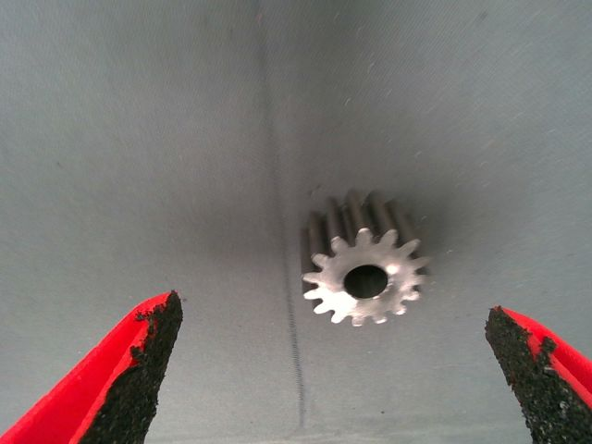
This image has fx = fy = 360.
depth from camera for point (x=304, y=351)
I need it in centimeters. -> About 17.1 cm
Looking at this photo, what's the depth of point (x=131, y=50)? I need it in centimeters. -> About 9.9 cm
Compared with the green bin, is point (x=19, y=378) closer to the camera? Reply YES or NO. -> I don't see a green bin.
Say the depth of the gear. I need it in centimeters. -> About 12.1 cm
